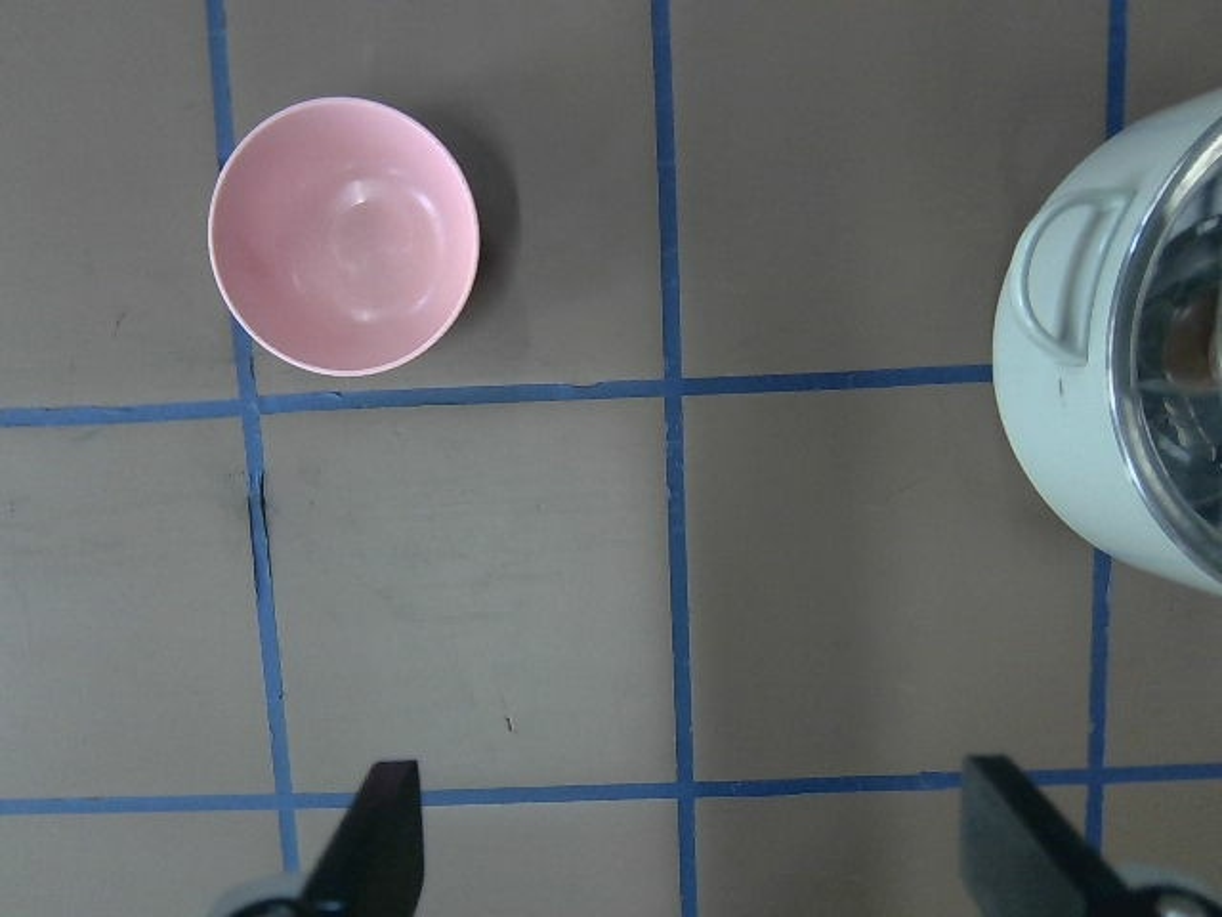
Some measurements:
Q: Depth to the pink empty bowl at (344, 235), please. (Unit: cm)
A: 48.1 centimetres
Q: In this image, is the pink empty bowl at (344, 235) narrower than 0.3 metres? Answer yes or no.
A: yes
